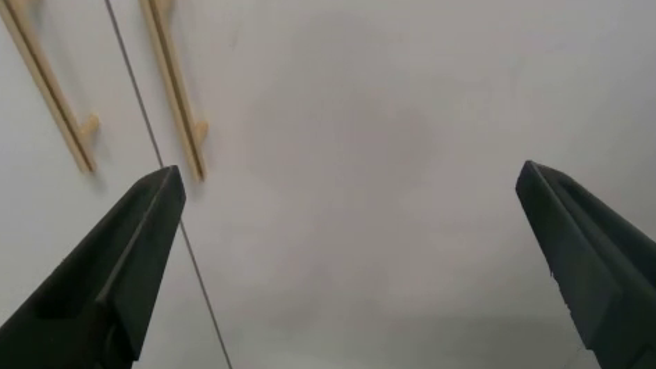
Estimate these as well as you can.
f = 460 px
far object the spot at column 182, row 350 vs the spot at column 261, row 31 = spot at column 182, row 350
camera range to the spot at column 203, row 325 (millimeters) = 472
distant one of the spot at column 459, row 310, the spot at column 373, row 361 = spot at column 373, row 361
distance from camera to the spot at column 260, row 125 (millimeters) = 290
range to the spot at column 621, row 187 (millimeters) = 312
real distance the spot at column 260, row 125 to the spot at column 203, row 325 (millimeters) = 277
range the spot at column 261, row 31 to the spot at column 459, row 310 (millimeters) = 314
